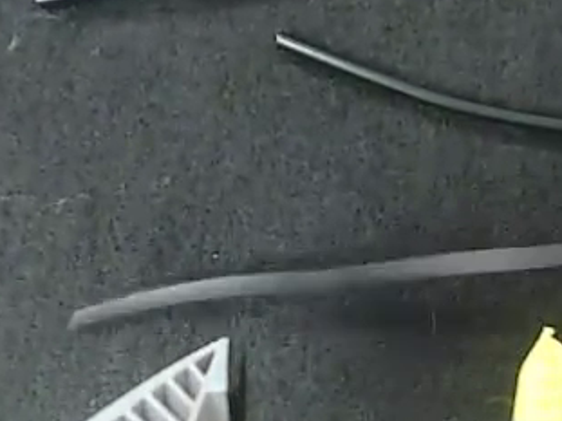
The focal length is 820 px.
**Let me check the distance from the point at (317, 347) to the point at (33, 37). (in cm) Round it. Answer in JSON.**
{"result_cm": 9}

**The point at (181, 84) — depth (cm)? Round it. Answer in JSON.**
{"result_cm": 17}

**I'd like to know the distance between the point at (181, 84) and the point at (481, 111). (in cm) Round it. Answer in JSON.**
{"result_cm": 6}

